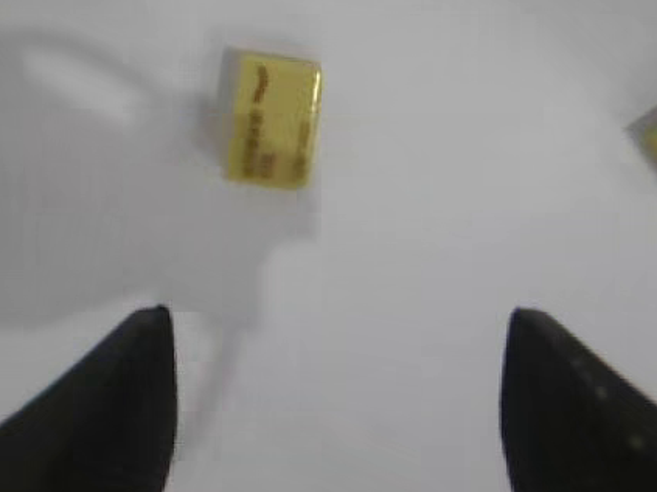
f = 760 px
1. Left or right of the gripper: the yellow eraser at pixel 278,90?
left
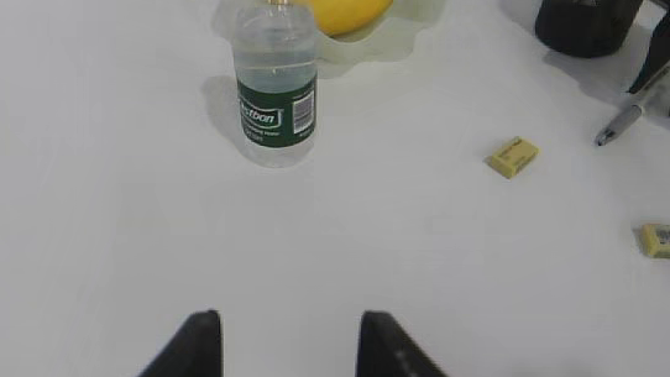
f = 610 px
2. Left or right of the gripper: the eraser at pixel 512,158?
right
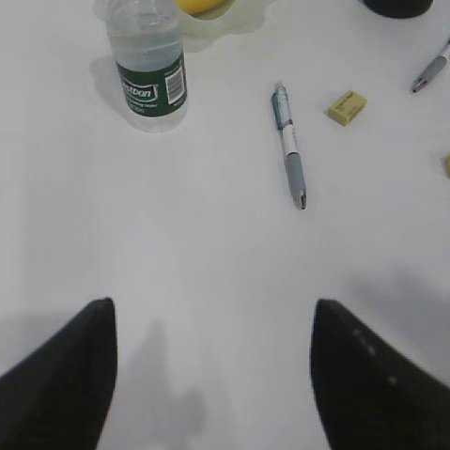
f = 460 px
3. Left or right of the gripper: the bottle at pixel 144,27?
left
